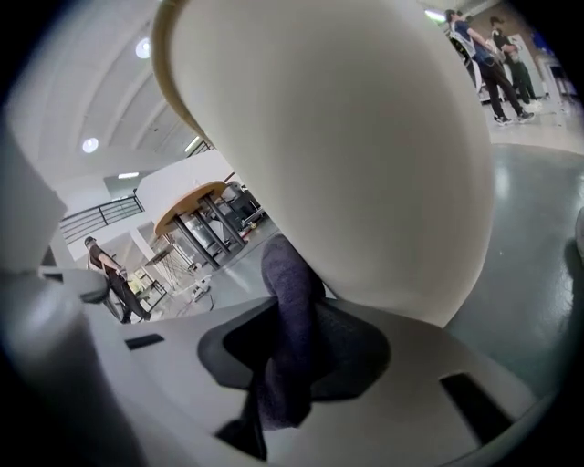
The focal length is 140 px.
How far does the camera sit from the surface at (188, 187)? Tell me briefly. 329 cm.
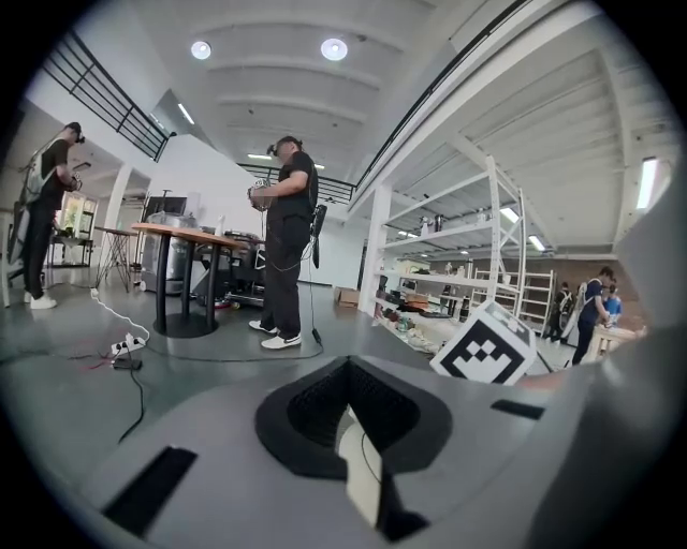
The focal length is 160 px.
How far does the camera sit from the surface at (296, 194)? Tell me briefly. 107 cm.
